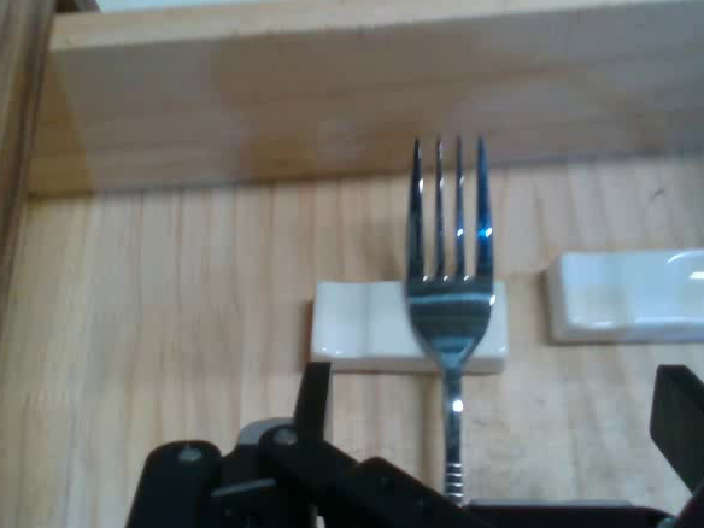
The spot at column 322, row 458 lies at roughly 123 millimeters from the camera.
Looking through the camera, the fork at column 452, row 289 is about 269 millimeters away.
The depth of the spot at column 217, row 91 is 260 millimeters.
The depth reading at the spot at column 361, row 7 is 236 millimeters.
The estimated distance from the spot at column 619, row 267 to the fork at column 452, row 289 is 65 millimeters.
